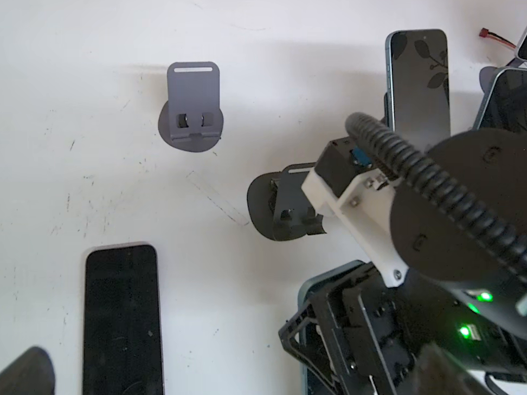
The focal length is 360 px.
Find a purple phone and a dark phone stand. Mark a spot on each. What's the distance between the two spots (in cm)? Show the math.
Purple phone: at (121, 338), depth ≈ 34.3 cm
Dark phone stand: at (282, 208), depth ≈ 37.4 cm
Gap across the image ≈ 19.2 cm
Depth gap = 37.4 - 34.3 = 3.1 cm
Total distance = √(gap across the image² + depth gap²) = √(19.2² + 3.1²) = 19.4 cm
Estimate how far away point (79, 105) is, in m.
0.460
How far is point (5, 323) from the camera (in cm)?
34.0
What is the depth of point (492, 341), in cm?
17.2
